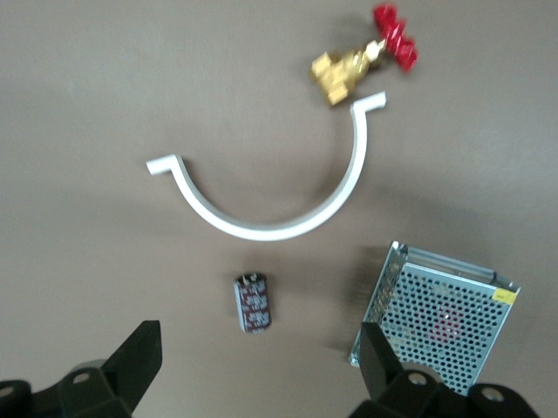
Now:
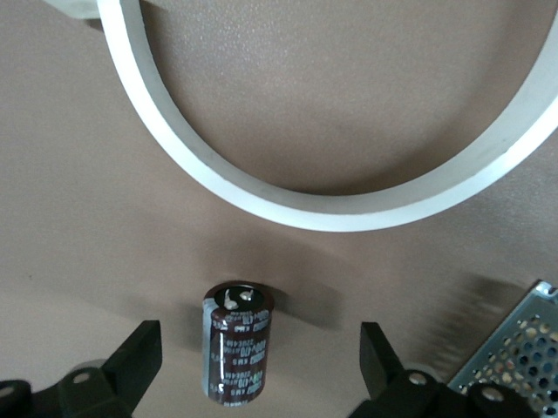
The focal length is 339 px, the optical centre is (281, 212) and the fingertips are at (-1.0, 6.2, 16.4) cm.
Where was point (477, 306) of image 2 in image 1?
[367, 261]
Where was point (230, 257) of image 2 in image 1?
[242, 262]
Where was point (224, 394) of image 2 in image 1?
[251, 326]
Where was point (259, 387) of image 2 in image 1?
[268, 321]
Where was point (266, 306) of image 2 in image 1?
[263, 279]
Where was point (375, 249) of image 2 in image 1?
[309, 242]
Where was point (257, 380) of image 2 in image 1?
[266, 317]
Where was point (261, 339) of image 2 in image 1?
[263, 295]
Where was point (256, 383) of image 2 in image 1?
[266, 319]
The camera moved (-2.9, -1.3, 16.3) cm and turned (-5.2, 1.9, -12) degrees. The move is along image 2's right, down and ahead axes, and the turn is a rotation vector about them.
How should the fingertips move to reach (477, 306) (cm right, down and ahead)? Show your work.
In image 1: (367, 261)
Lens distortion: small
Without the rotation = (367, 261) rotated by (5.2, -1.9, 12) degrees = (346, 245)
Parallax in x = 346 - 477 = -131 px
Pixels from centre = 346 - 281 = 65 px
Depth = (focal length × move right - pixels from centre × move ahead) / parallax = (339 × (-2.9) - 65 × 16.3) / (-131) = (-983.1 - 1059.5) / (-131) = -2042.6 / (-131) = 15.6 cm
Right of the camera = (x - centre x) × depth / focal length = (477 - 281) × 15.6 / 339 = 9.0 cm
Down from the camera = (y - centre y) × depth / focal length = (306 - 212) × 15.6 / 339 = 4.3 cm
From the fingertips = (right, down, depth) - fingertips = (9.0, 4.3, 15.6) - (-1.0, 6.2, 16.4) = (10.0, -1.9, -0.8) cm
Between the fingers? no
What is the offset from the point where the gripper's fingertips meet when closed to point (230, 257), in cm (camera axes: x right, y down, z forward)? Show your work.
In image 1: (242, 262)
Lens distortion: small
Without the rotation = (242, 262) rotated by (5.2, -1.9, 12) degrees = (225, 221)
Parallax in y = 221 - 257 = -36 px
Pixels from centre = 221 - 212 = 9 px
Depth = (focal length × move down - pixels from centre × move ahead) / parallax = (339 × (-1.3) - 9 × 16.3) / (-36) = (-440.7 - 146.7) / (-36) = -587.4 / (-36) = 16.3 cm
Right of the camera = (x - centre x) × depth / focal length = (230 - 281) × 16.3 / 339 = -2.5 cm
Down from the camera = (y - centre y) × depth / focal length = (257 - 212) × 16.3 / 339 = 2.2 cm
From the fingertips = (right, down, depth) - fingertips = (-2.5, 2.2, 16.3) - (-1.0, 6.2, 16.4) = (-1.5, -4.0, -0.1) cm
Between the fingers? no
